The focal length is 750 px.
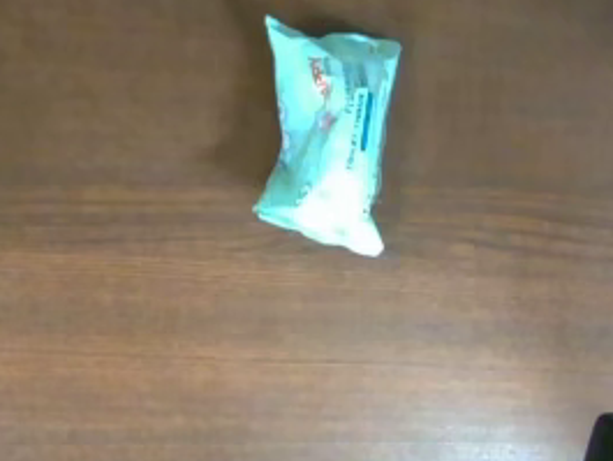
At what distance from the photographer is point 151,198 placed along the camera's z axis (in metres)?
0.418

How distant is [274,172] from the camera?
412mm

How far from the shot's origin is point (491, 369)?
1.539ft

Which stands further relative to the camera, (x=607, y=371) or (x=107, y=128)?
(x=607, y=371)

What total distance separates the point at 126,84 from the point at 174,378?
16.8 centimetres

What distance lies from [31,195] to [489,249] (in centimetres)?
27.1

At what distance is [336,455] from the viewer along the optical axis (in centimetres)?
44.5

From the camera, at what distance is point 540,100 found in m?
0.477

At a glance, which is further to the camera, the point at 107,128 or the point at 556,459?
the point at 556,459

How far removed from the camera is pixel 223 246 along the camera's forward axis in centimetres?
42.8

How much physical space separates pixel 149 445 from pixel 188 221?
0.419ft

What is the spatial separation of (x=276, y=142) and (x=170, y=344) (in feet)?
0.427

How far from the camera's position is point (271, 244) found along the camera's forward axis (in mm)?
436

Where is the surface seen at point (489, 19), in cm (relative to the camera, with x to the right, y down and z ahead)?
(11.0, -12.9, 46.9)

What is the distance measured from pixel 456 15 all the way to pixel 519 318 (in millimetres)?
187

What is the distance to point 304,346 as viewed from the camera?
0.441 meters

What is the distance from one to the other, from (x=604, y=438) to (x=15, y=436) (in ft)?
1.217

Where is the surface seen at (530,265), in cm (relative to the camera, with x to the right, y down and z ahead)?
(13.4, 2.0, 47.6)

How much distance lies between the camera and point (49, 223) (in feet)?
1.326

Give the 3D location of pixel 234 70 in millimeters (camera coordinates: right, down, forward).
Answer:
(-42, -92, 430)

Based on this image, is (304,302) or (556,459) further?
(556,459)
